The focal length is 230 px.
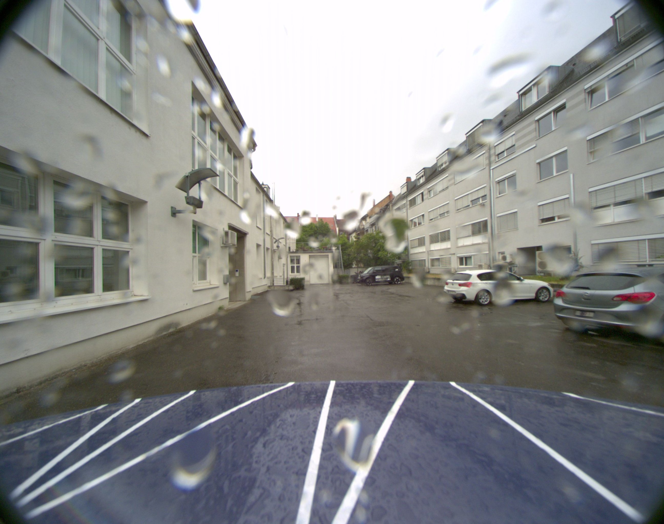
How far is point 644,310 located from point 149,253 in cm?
1003

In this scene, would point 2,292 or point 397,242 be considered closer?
point 2,292

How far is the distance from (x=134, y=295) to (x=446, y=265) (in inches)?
1111

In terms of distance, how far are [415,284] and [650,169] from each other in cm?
1474

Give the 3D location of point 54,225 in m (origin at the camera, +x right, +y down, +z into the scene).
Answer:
(-7.13, -0.99, 5.97)

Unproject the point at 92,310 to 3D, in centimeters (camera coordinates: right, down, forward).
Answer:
(-439, 83, 425)

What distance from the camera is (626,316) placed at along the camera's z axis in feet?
14.4

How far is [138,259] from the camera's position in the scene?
5.10m

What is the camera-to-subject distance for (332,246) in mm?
33855

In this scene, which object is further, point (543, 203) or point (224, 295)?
point (543, 203)

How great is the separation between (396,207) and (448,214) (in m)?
14.2

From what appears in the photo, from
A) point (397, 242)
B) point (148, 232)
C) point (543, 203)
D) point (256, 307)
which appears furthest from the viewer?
point (397, 242)

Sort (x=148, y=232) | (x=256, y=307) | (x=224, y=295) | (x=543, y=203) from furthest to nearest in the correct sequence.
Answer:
(x=543, y=203) → (x=256, y=307) → (x=224, y=295) → (x=148, y=232)

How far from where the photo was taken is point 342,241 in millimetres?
40331

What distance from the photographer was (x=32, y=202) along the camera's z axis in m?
3.98

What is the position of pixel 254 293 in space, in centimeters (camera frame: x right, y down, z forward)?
(-514, 186, 1526)

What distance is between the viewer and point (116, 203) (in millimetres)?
4771

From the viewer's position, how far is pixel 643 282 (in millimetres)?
4560

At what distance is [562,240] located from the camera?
1511cm

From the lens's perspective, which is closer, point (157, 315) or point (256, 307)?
point (157, 315)

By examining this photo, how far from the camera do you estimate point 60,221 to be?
218 inches

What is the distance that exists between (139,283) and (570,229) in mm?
21576

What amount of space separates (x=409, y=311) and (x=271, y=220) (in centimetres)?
1509
